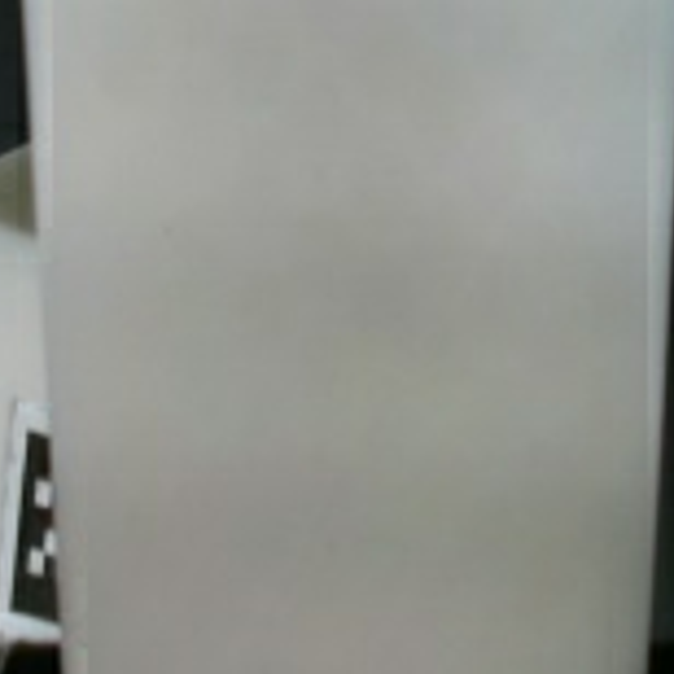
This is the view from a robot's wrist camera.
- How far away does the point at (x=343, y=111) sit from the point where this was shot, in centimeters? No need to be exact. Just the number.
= 7
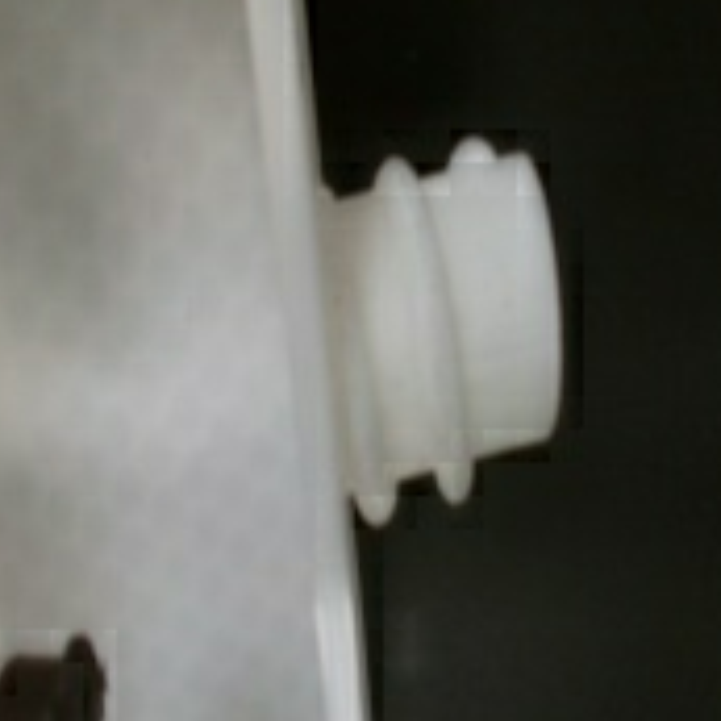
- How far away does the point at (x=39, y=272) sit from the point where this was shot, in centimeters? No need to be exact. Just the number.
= 10
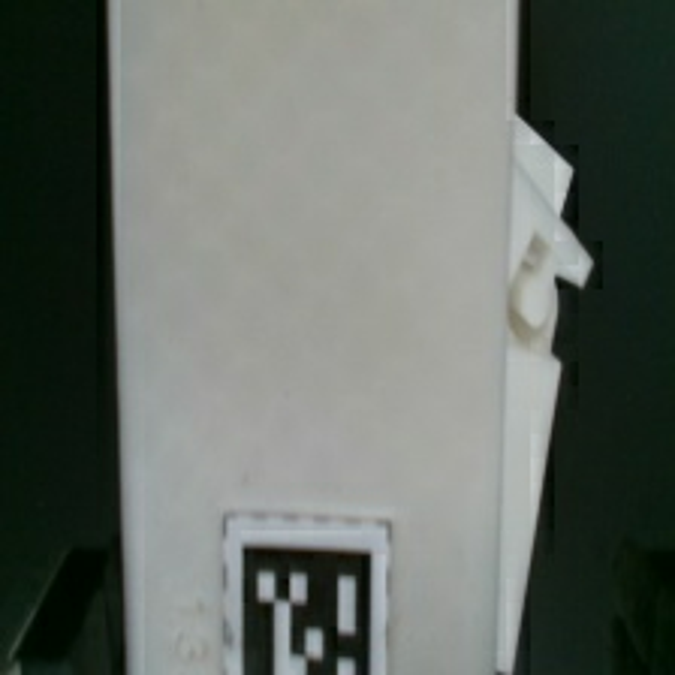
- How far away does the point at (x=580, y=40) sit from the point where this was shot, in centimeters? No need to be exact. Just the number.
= 22
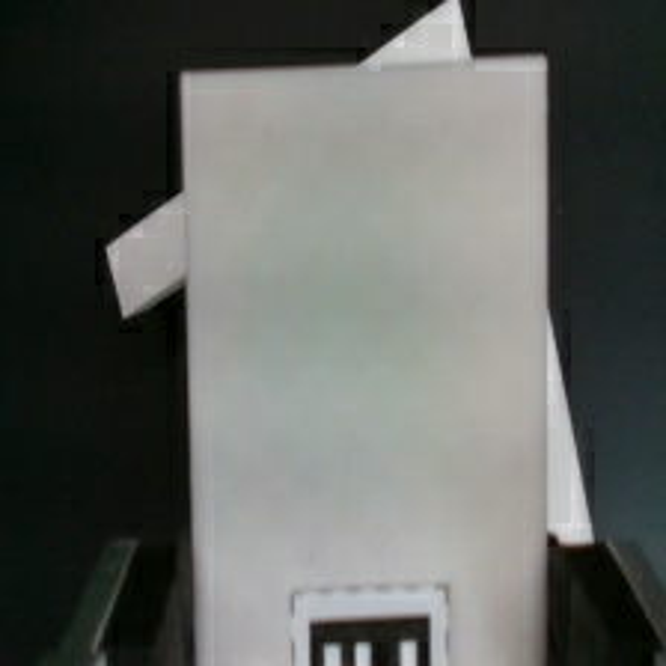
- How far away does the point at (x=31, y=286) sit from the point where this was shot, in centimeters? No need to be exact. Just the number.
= 25
